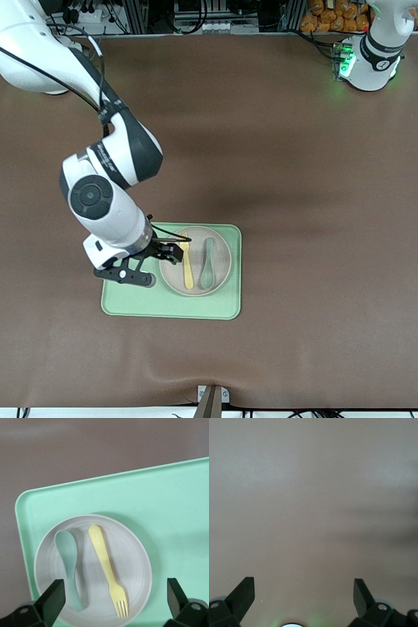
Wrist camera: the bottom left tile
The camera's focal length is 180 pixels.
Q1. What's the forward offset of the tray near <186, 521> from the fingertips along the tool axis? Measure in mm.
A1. Approx. 126 millimetres.

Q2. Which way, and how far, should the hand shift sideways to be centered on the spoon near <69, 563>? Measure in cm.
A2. I'd say 8.6 centimetres to the left.

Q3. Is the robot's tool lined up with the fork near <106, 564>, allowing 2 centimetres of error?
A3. No.

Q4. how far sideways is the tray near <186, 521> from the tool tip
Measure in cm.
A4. Around 10.7 centimetres to the right.

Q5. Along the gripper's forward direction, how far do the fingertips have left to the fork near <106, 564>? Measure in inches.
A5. That'd be 5.2 inches.

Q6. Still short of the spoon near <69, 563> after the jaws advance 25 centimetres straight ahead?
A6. No.

